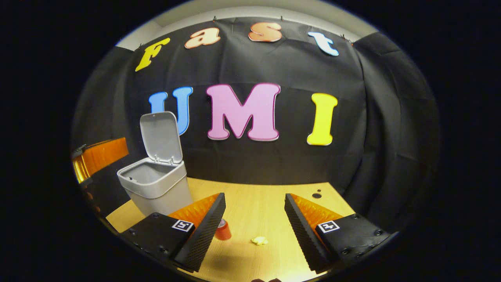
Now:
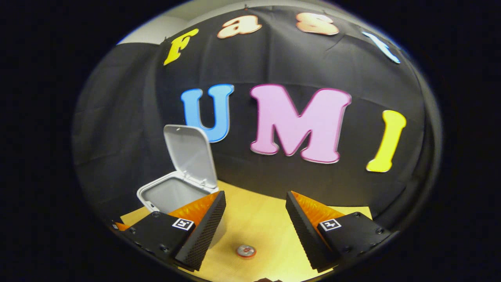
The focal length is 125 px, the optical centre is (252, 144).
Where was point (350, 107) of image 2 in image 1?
[280, 95]
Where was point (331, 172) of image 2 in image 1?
[276, 149]
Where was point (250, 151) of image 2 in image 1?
[207, 138]
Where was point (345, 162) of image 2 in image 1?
[286, 138]
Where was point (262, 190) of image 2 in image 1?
[223, 175]
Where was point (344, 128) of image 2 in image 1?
[279, 111]
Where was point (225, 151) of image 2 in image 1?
[187, 144]
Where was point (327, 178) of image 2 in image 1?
[275, 154]
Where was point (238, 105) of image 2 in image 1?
[196, 103]
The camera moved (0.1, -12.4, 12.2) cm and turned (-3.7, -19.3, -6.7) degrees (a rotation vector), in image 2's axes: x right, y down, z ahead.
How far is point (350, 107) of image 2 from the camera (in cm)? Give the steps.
Match in image 1: (280, 95)
Lens distortion: too large to triangulate
Estimated depth: about 33.3 cm
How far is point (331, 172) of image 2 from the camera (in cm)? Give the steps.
Match in image 1: (276, 149)
Lens distortion: too large to triangulate
Estimated depth: about 44.6 cm
